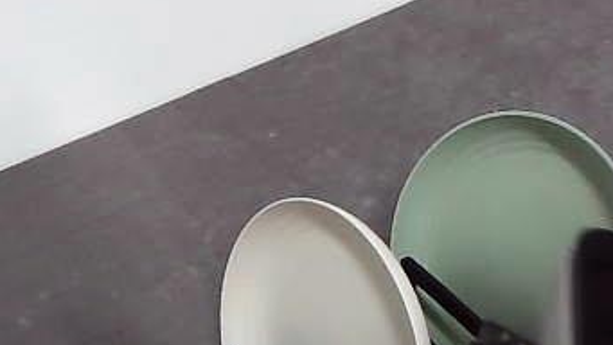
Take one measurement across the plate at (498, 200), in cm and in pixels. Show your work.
Actual size: about 14.8 cm
Opposite edges: (469, 306), (557, 119)
Size in the image = sqrt((557 - 469)^2 + (306 - 119)^2) = 207 px
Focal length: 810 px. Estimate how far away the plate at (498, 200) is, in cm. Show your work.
Depth = focal length * actual size / size in the image = 810 * 14.8 / 207 = 57.9 cm
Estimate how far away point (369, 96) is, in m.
0.910
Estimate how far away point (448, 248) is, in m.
0.623
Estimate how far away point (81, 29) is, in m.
0.854
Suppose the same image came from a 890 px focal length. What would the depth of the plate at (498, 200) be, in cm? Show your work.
Depth = focal length * actual size / size in the image = 890 * 14.8 / 207 = 63.6 cm
